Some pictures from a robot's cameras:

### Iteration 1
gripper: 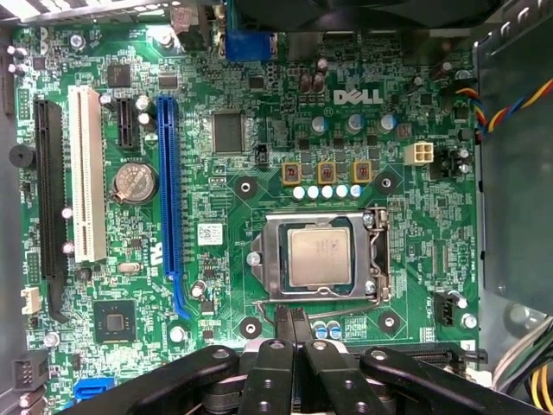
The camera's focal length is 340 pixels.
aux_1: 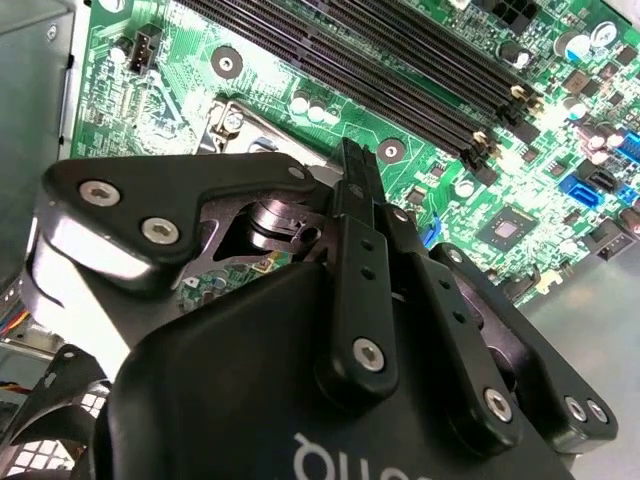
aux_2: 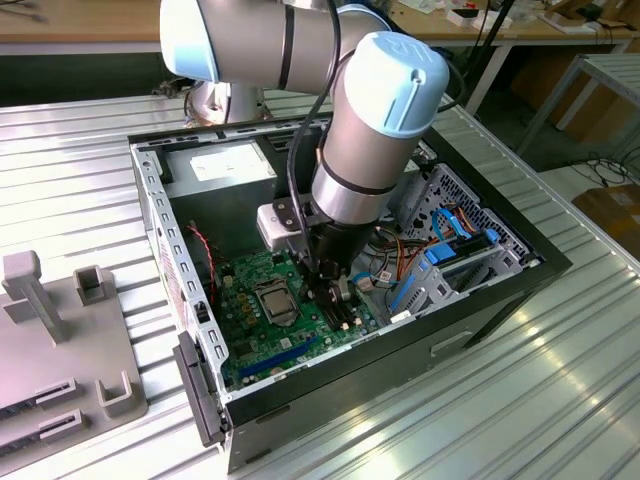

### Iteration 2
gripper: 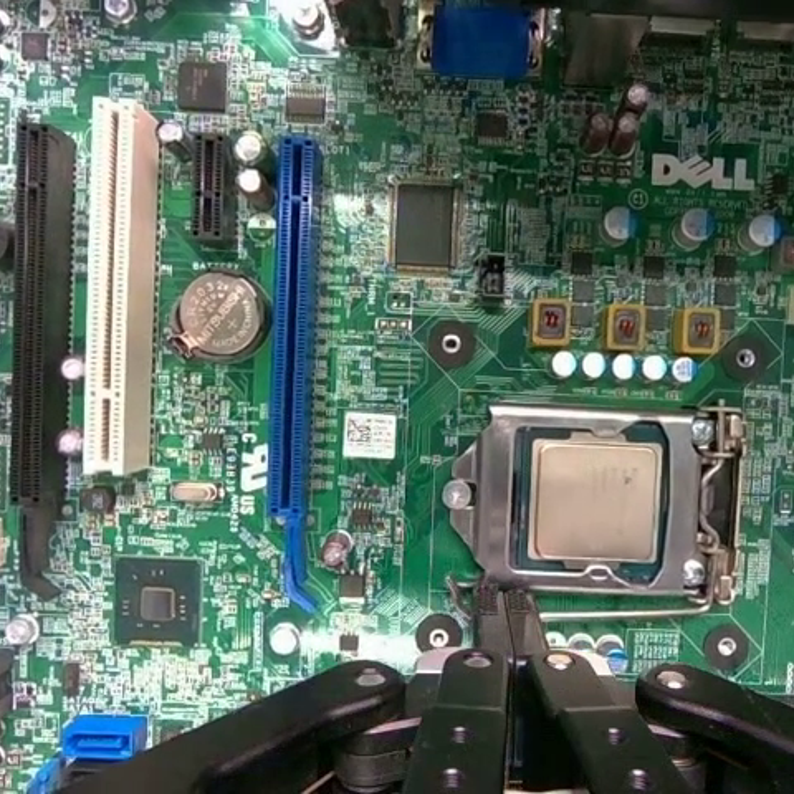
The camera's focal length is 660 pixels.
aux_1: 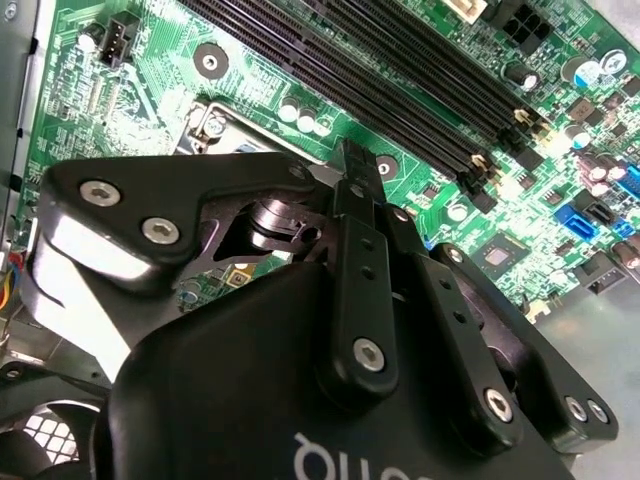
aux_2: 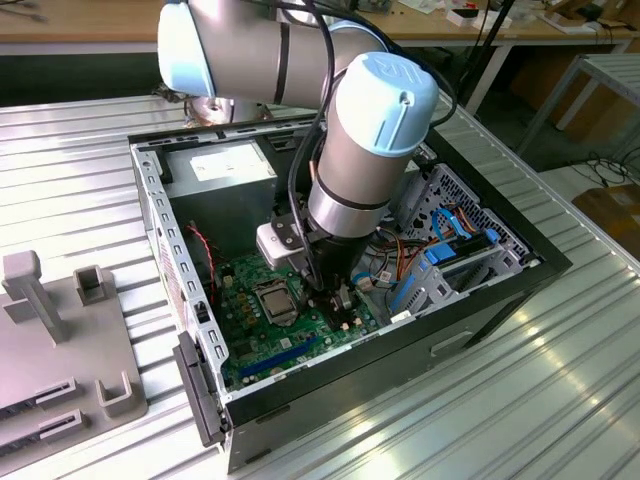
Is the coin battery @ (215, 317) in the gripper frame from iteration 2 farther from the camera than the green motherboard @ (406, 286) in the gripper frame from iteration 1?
No
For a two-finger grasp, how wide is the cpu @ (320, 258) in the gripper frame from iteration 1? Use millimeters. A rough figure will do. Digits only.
32
